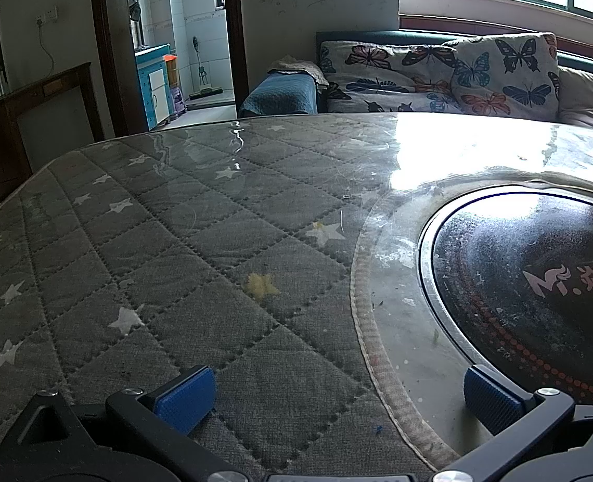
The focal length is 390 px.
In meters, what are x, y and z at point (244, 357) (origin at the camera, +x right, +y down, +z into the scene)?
(-0.025, 0.054, 0.175)

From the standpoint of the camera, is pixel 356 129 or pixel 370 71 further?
pixel 370 71

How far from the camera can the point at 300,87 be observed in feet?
4.154

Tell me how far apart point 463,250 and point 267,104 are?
3.421 feet

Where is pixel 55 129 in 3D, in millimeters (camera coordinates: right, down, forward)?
(-1518, -717, 1996)

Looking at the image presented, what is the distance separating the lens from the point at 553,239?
230mm

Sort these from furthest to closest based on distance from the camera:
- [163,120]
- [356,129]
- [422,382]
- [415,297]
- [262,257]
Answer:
[163,120] → [356,129] → [262,257] → [415,297] → [422,382]

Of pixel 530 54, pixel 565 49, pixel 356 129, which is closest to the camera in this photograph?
pixel 356 129

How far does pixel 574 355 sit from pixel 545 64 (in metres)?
1.849

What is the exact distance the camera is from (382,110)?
1.452 meters

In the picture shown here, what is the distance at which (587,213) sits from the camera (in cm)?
25.5

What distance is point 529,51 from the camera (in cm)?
140.3

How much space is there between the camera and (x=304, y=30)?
5.666ft

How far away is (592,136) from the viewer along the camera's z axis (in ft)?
1.391

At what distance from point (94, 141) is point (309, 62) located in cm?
134.7

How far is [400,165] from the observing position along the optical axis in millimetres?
342

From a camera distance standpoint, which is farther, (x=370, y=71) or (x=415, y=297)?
(x=370, y=71)

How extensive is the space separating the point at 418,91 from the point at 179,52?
2981 millimetres

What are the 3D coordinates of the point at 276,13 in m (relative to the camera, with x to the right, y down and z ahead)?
(-0.130, -1.138, 1.695)

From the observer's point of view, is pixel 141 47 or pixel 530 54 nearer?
pixel 530 54

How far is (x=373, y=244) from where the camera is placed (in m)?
0.241

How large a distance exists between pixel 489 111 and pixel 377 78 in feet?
1.678

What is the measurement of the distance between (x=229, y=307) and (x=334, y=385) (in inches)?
2.98
